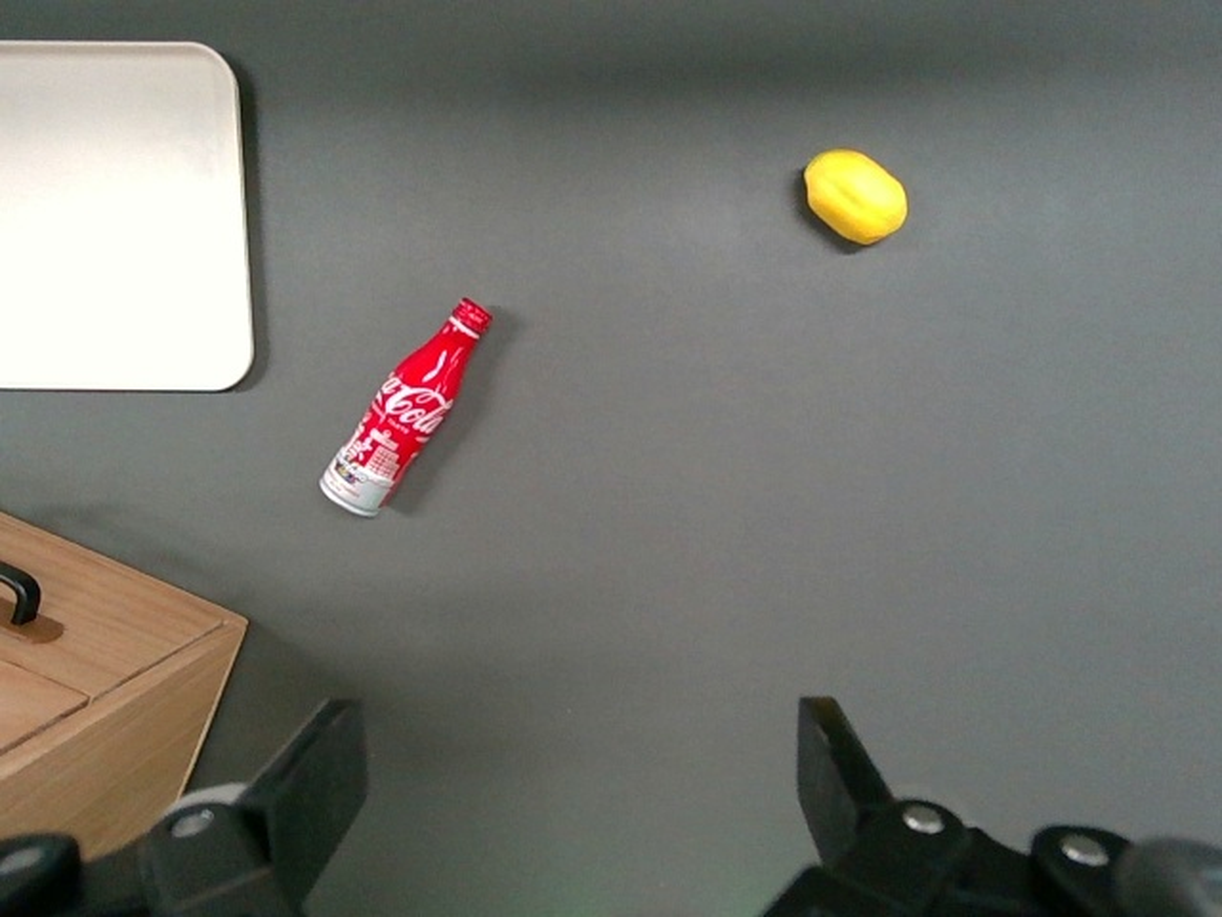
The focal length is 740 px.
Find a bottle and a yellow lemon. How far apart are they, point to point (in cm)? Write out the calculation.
Bottle: at (413, 400), depth: about 55.5 cm
Yellow lemon: at (854, 195), depth: about 53.4 cm
Gap in the image plane: about 35.9 cm
Depth gap = 55.5 - 53.4 = 2.1 cm
Distance = sqrt(gap in the image plane^2 + depth gap^2) = sqrt(35.9^2 + 2.1^2) = 36.0 cm
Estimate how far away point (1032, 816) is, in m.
0.645
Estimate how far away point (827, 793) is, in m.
0.114
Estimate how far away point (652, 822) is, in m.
0.652
